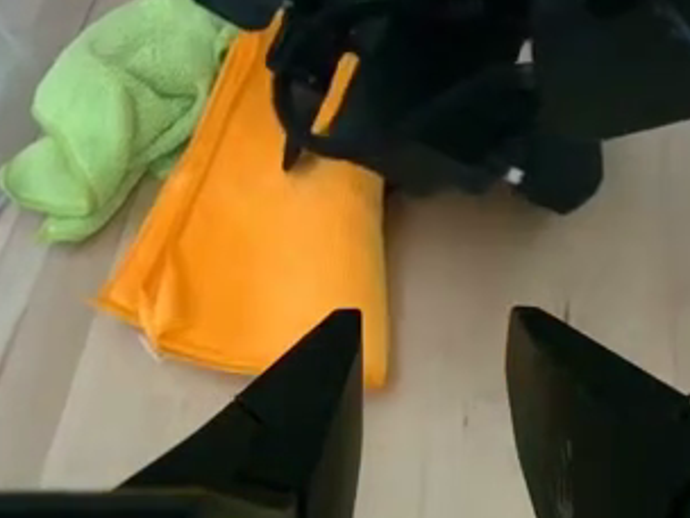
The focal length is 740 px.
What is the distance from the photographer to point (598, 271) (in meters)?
0.32

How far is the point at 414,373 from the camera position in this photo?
12.89 inches

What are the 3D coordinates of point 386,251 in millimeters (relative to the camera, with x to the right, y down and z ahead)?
(21, -4, 359)

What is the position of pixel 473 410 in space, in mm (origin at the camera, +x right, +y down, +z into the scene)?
(54, 63, 312)

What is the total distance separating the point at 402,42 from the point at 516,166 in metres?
0.08

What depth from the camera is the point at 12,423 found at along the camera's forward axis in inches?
15.12

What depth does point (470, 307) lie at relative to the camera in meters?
0.33

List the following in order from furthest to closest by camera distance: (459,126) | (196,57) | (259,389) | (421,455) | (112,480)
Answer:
(196,57) > (112,480) > (421,455) > (459,126) > (259,389)

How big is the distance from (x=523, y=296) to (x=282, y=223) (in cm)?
12.0

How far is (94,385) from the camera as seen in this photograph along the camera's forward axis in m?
0.38

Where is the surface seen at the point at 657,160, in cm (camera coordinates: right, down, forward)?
(14.5, -4.6, 33.4)

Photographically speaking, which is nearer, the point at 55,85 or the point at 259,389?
the point at 259,389

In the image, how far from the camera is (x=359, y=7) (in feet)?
0.94

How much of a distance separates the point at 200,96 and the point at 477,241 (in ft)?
0.57

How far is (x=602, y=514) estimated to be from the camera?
7.5cm

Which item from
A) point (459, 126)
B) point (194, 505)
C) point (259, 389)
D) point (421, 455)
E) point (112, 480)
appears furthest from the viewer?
point (112, 480)

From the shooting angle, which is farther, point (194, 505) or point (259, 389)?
point (259, 389)

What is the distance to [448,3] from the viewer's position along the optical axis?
26.5 centimetres

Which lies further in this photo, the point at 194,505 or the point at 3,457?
the point at 3,457

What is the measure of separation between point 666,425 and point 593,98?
0.515ft

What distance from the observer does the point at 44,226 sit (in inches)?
16.70

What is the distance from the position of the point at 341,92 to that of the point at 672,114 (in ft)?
0.47

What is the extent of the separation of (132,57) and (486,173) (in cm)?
23.8
